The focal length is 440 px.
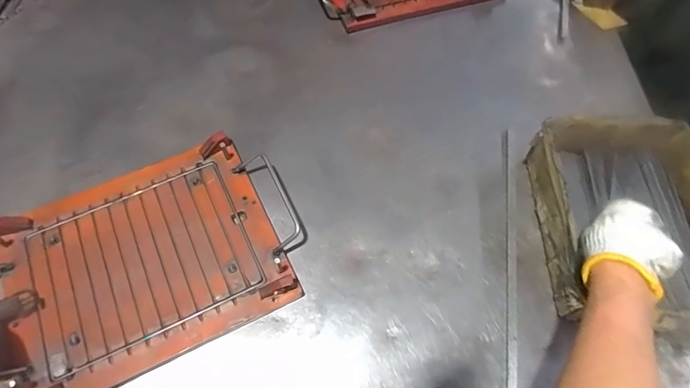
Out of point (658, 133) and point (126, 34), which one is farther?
point (126, 34)

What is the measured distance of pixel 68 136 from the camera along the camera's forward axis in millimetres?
600

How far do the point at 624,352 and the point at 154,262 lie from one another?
468mm

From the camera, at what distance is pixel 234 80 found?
669 mm

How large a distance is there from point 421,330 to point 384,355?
0.050 metres

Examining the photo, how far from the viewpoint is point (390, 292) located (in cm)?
51.4

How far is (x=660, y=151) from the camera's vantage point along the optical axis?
553mm

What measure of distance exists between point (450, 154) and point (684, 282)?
29.0 cm

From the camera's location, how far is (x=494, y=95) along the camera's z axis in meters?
0.644

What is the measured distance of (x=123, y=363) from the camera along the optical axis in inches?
18.06

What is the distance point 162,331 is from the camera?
0.476 m

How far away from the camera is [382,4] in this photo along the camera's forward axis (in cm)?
74.6

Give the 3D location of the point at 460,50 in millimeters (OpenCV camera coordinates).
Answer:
(177, -223, 688)

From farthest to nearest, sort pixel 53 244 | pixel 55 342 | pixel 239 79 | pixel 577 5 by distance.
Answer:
pixel 577 5
pixel 239 79
pixel 53 244
pixel 55 342

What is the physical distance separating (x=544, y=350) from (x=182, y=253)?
425 mm

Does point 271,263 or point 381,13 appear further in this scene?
point 381,13

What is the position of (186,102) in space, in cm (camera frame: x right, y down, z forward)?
(-23.2, -13.4, 63.7)

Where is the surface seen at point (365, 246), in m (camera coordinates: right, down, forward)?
(0.024, 0.064, 0.543)

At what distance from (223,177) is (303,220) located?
0.121 meters

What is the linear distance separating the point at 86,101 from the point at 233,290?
37.2 centimetres

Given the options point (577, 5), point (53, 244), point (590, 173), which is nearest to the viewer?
point (53, 244)

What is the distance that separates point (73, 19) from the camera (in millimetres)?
746
